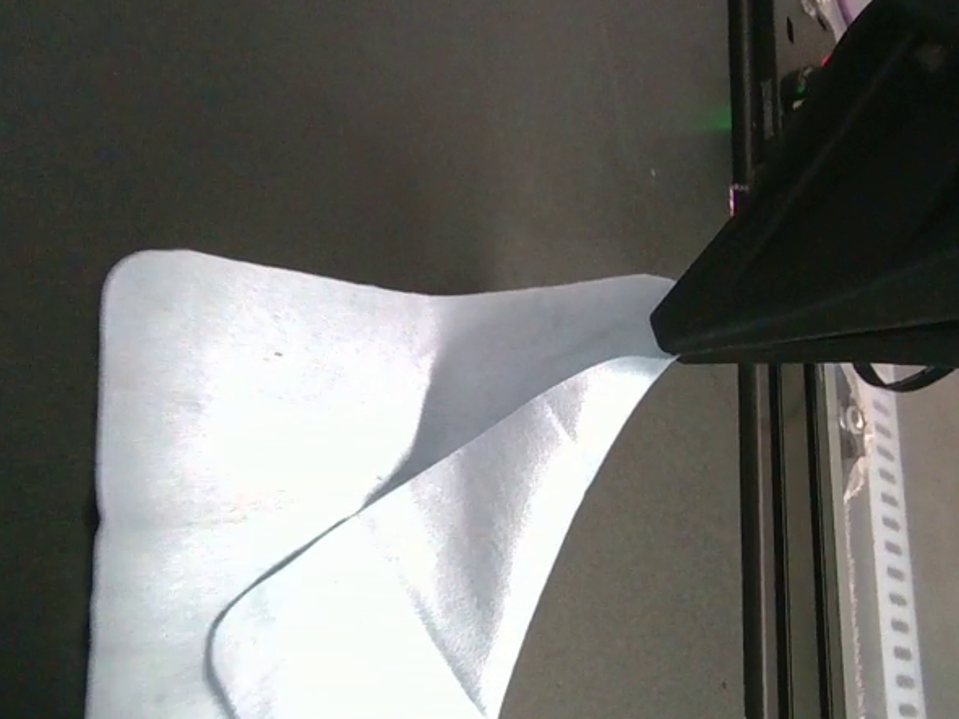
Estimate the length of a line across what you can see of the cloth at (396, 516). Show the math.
Real size ≈ 9.3 cm
Edge pixels: (100, 504), (568, 523)
Size in pixels = √((568 − 100)² + (523 − 504)²) = 468 px
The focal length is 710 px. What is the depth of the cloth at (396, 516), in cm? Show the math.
Depth = focal length × real size ÷ size in pixels = 710 × 9.3 ÷ 468 = 14.1 cm
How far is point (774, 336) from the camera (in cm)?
12.1
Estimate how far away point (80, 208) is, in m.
0.126
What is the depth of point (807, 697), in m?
0.246
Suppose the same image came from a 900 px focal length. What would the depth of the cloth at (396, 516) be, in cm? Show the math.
Depth = focal length × real size ÷ size in pixels = 900 × 9.3 ÷ 468 = 17.9 cm
